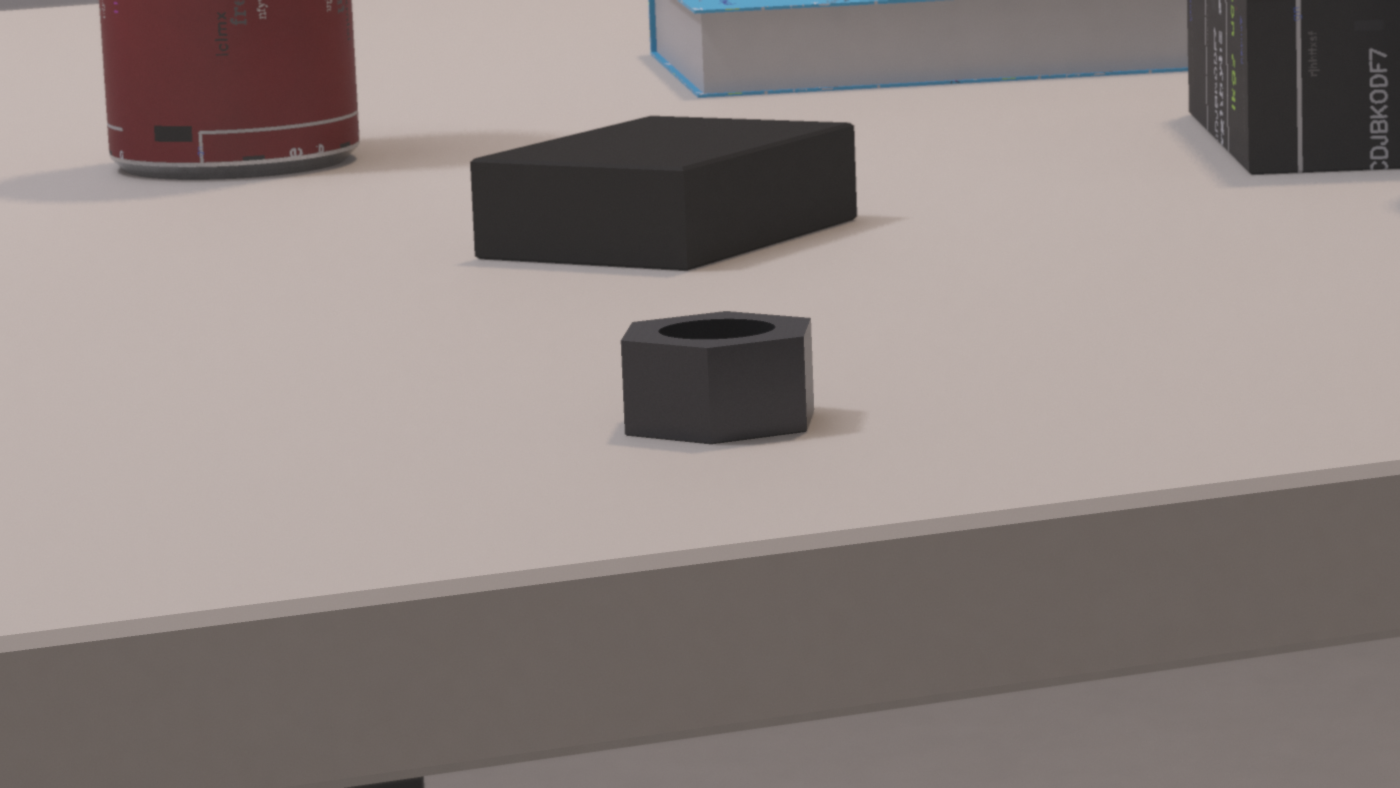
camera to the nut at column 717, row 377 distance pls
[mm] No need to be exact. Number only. 723
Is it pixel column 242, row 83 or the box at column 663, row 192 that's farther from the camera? pixel column 242, row 83
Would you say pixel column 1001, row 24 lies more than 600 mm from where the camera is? yes
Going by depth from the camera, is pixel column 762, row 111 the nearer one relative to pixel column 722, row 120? no
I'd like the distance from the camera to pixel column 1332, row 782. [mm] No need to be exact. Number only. 3409
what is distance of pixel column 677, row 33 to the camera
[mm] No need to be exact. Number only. 1275
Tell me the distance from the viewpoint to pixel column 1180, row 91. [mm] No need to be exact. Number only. 1187
